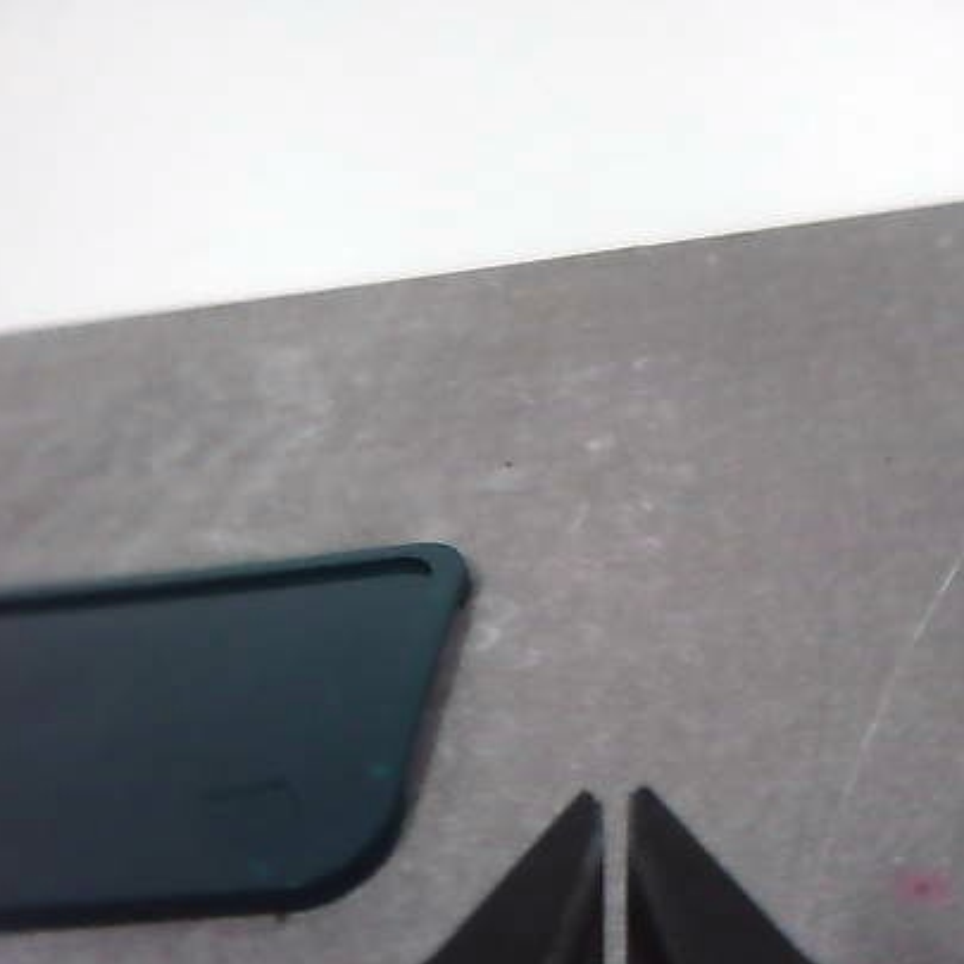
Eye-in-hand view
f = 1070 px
Relative to the end effector, the flat dark tray at (139, 739) falls on the left.
The forward offset of the flat dark tray at (139, 739) from the gripper's fingertips along the gripper's axis is 195 millimeters.
